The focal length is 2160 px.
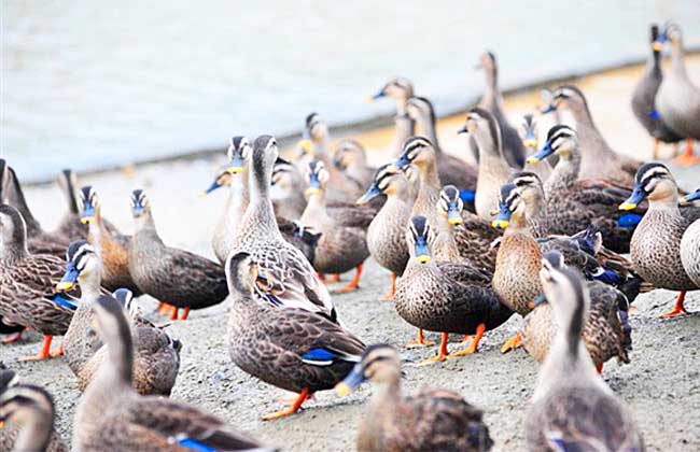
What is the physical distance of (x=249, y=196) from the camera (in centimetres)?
1763

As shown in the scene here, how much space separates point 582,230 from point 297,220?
3.73 meters

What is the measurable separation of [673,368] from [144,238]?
5.95 m

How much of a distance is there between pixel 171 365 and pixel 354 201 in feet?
27.0

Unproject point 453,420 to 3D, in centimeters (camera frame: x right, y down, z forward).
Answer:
(44, 82, 912)

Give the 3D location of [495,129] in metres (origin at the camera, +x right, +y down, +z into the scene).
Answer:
(1.29, -0.85, 19.09)

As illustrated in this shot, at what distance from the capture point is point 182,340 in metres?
14.9

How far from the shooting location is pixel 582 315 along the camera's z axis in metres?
9.46

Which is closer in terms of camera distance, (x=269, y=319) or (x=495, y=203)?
(x=269, y=319)

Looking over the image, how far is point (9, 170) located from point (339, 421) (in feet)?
27.3

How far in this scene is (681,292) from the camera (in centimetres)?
1395

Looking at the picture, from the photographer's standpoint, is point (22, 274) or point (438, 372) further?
point (22, 274)

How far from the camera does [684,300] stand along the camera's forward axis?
1447 cm

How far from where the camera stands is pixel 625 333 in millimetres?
11335

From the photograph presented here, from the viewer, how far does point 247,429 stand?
11.4m

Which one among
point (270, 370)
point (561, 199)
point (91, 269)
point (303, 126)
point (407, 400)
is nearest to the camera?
point (407, 400)

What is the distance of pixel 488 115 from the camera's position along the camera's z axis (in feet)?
63.7

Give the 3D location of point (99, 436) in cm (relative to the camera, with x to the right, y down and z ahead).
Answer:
(-103, 87, 892)

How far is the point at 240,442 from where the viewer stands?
852cm

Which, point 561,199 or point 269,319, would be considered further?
point 561,199

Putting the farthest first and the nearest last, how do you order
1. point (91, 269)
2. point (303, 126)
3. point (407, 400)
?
point (303, 126) → point (91, 269) → point (407, 400)

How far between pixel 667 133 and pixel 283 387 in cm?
1258

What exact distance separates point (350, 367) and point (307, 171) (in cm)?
762
